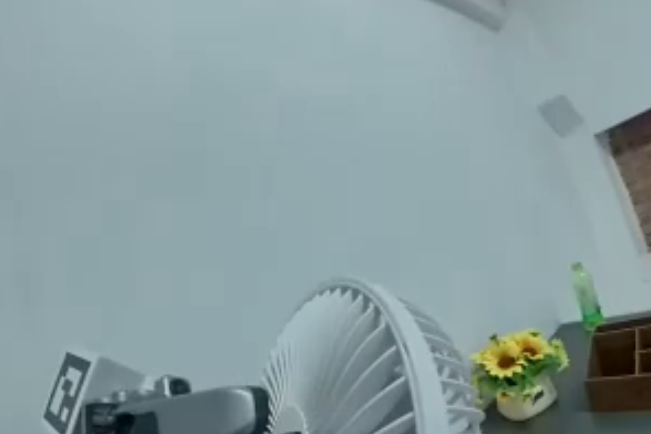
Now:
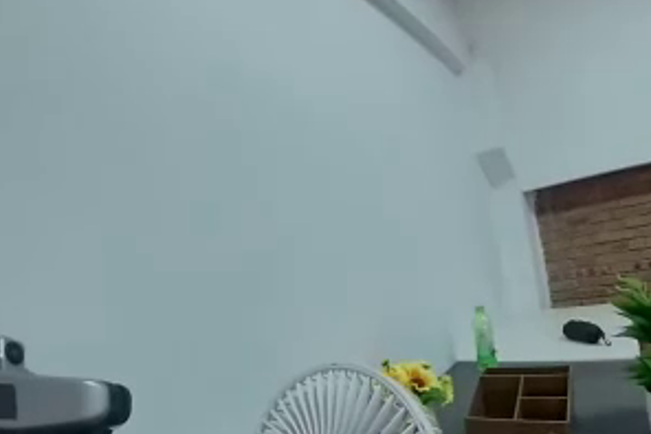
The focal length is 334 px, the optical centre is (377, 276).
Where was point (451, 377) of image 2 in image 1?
[562, 341]
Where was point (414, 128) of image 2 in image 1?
[471, 97]
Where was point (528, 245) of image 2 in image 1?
[612, 189]
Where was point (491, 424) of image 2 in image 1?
[612, 383]
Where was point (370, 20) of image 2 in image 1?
[399, 2]
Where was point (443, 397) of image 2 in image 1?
[557, 363]
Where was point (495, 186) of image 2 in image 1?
[564, 135]
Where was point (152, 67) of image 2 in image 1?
[216, 102]
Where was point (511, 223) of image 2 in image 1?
[589, 170]
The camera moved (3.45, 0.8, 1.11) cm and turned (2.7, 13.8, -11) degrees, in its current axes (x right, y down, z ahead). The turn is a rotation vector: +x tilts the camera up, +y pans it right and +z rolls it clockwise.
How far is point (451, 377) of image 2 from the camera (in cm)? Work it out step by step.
Match in image 1: (562, 341)
Lens distortion: too large to triangulate
Depth ≈ 105.7 cm
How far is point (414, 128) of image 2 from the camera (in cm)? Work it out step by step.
Match in image 1: (471, 97)
Lens distortion: too large to triangulate
Depth ≈ 119.8 cm
